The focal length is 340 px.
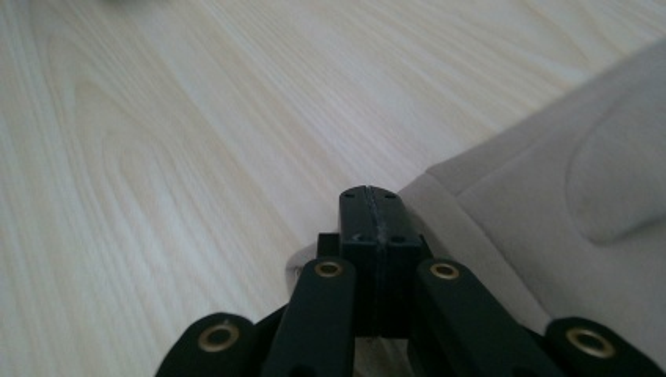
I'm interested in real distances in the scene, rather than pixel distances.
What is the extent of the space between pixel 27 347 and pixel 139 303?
0.040 meters

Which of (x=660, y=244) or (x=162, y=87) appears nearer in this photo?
(x=660, y=244)

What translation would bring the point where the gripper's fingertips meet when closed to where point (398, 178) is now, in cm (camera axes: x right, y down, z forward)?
(1.5, -1.0, 1.3)

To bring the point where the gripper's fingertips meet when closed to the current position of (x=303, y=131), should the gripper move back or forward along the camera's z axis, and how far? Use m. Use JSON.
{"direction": "forward", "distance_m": 0.026}

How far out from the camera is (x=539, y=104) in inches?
5.21

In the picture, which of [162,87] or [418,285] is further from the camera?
[162,87]

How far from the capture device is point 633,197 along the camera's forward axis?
0.302ft

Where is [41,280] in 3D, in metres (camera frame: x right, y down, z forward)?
(-0.108, 0.034, 0.126)

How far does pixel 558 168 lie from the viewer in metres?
0.100

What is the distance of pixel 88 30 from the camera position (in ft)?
0.586

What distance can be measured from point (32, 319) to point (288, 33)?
0.152m

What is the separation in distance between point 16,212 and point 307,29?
0.481ft

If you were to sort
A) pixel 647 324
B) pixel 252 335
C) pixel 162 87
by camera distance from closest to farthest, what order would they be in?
pixel 252 335 → pixel 647 324 → pixel 162 87

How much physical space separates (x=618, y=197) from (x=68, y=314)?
0.178m

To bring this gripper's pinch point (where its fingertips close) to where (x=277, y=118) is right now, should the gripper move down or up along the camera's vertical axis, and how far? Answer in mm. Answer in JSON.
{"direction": "up", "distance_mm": 35}

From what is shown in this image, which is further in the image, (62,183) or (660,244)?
(62,183)

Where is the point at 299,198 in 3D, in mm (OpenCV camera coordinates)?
(-12, 4, 127)

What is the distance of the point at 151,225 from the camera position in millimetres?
129

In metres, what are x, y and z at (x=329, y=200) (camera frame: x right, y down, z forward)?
(-0.001, 0.004, 0.125)

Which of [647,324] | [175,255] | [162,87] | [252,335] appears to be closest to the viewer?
[252,335]

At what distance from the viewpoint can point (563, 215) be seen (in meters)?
0.093

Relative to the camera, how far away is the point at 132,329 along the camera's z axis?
11.5cm

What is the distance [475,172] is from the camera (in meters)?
0.104

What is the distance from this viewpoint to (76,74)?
0.547 ft

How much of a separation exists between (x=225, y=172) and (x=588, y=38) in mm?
160

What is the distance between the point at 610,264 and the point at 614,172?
2.6cm

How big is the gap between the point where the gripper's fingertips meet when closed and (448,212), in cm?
2.8
